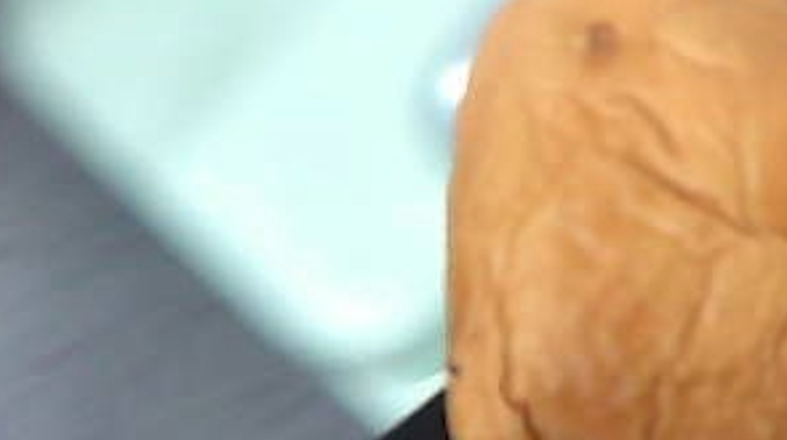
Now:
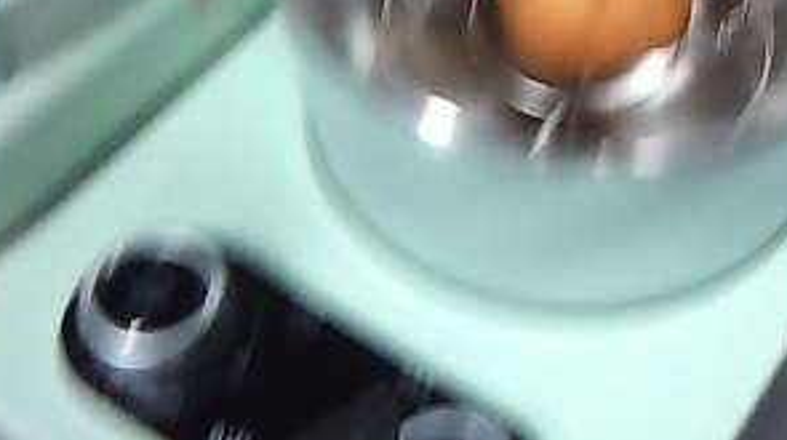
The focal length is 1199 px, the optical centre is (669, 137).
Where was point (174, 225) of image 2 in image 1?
hidden
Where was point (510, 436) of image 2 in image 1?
out of view
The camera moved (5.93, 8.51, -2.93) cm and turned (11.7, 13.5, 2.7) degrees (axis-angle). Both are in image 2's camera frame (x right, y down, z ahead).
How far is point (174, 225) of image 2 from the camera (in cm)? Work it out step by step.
Same point in image 1: hidden, so can't triangulate
Estimated depth ~ 31.9 cm
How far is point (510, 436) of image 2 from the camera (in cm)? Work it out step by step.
Same point in image 1: out of view, so can't triangulate
Estimated depth ~ 29.7 cm
